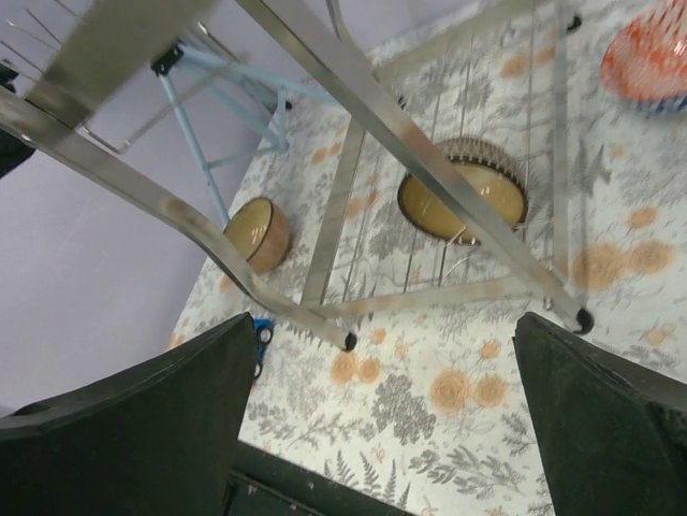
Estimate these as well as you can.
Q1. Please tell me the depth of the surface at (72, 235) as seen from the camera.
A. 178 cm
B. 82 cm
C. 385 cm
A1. B.

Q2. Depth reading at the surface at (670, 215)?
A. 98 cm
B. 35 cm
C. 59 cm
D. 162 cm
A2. B.

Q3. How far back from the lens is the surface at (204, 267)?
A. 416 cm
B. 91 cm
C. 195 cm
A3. B.

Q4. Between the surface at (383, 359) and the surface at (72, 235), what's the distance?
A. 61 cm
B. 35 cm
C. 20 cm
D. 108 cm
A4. A.

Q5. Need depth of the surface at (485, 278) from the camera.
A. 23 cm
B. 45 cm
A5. B.

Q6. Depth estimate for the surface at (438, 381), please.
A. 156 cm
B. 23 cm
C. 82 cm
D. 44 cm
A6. D.

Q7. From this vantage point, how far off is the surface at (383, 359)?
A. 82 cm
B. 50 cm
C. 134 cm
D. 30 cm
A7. B.

